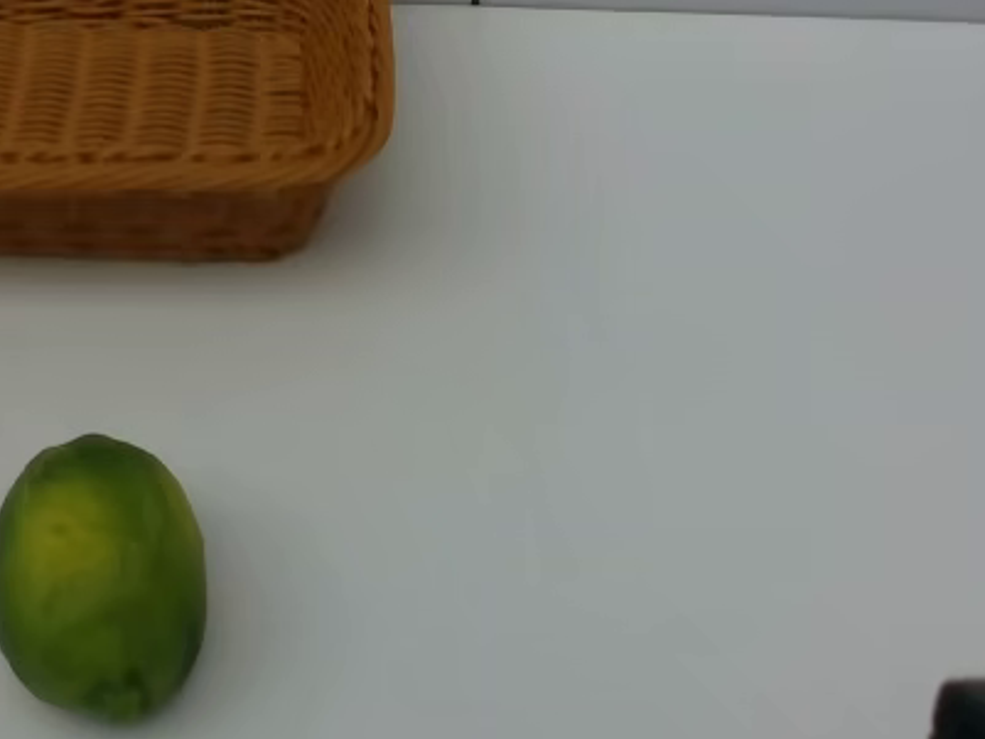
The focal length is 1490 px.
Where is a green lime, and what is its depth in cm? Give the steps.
Location: (99, 575)
Edges: (98, 435), (98, 720)
Span in the image = 720 - 435 = 285 px
Physical span ≈ 7.9 cm
Depth = focal length · physical span / span in the image = 1490 · 7.9 / 285 = 41.3 cm
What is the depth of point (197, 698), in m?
0.43
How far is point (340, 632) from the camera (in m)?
0.45
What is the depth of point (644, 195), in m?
0.58
